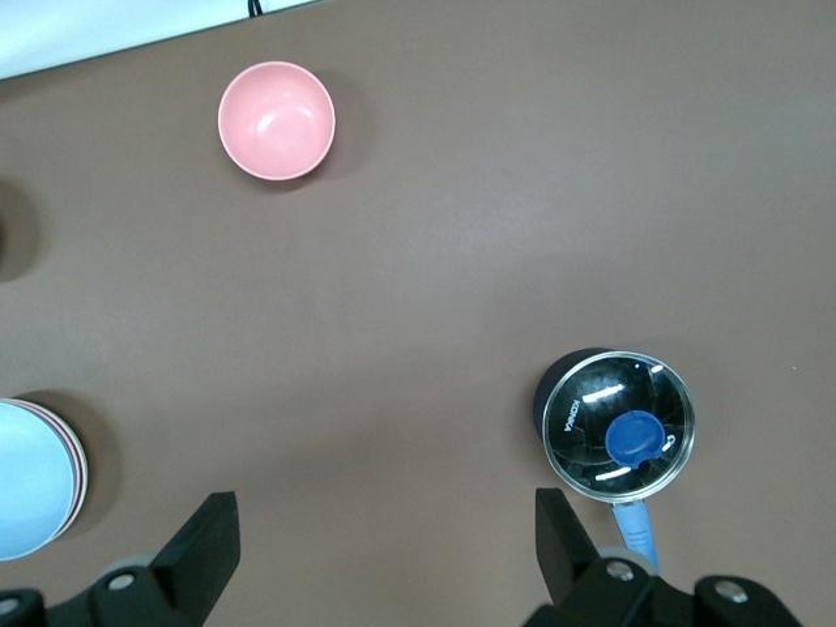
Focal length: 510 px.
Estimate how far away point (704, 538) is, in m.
0.650
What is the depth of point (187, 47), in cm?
63.3
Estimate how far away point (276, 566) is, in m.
0.661
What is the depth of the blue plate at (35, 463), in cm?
62.7
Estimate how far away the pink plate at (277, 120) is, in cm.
60.2
